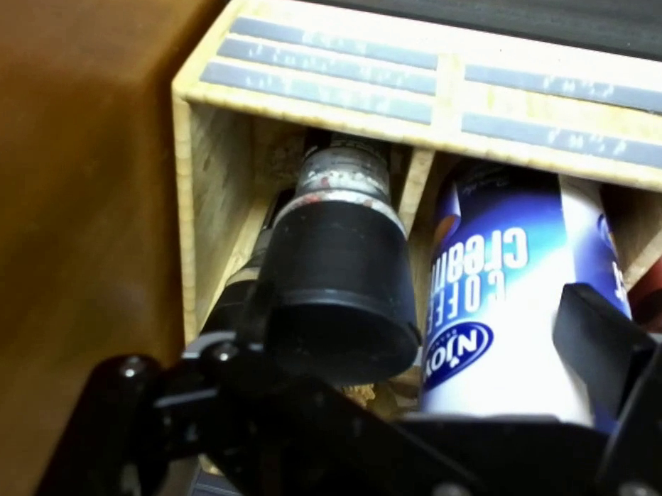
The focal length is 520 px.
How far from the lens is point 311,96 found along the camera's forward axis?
20.3 centimetres

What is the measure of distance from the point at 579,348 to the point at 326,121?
0.117 meters

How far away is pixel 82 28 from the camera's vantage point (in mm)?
146

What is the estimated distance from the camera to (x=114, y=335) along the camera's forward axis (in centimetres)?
20.9

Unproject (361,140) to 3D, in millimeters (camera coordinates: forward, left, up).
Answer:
(216, -12, 44)

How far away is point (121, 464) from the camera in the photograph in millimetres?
81

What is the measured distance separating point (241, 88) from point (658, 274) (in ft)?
0.654

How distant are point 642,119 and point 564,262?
70mm

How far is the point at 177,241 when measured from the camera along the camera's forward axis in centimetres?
26.2

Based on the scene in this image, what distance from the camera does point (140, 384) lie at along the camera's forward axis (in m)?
0.100

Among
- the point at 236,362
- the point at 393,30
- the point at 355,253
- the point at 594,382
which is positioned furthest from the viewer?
the point at 393,30

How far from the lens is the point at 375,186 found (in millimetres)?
199

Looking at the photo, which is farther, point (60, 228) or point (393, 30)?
point (393, 30)

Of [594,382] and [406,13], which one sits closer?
[594,382]

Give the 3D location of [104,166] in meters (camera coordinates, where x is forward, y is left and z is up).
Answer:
(0.174, 0.076, 0.027)

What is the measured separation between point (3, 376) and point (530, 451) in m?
0.136

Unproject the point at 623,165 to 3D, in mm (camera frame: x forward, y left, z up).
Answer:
(188, -105, 29)

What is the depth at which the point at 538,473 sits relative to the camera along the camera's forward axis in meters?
0.084

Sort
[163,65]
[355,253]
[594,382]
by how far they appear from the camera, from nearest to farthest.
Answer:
[594,382]
[355,253]
[163,65]

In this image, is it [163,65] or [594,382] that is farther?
[163,65]

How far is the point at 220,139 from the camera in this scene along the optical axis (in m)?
0.256

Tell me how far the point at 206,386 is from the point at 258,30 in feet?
0.578

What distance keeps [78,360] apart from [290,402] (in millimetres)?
126
